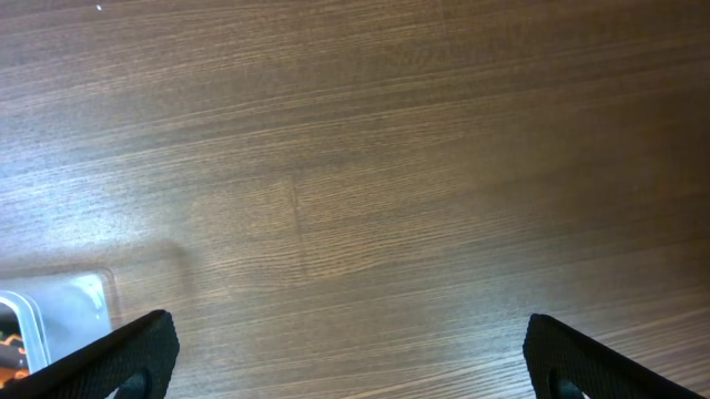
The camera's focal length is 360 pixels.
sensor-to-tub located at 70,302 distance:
326mm
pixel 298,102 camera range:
328mm
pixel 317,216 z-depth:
335mm
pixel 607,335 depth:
360mm
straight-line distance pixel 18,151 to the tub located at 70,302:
143mm
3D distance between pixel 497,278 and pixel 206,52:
344mm
